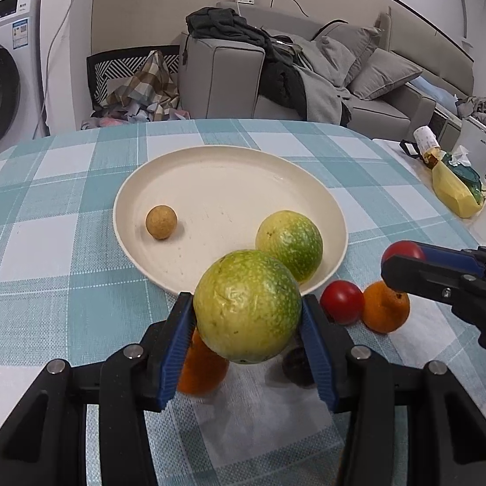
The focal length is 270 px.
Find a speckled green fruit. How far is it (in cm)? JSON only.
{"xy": [290, 245], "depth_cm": 19.5}
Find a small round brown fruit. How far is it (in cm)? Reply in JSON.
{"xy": [161, 221], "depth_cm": 22.6}
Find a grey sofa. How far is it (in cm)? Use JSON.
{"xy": [375, 116], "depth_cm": 127.3}
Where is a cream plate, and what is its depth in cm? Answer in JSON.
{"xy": [149, 183], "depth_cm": 27.9}
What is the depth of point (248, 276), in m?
0.104
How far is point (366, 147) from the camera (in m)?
0.503
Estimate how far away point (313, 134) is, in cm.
49.0
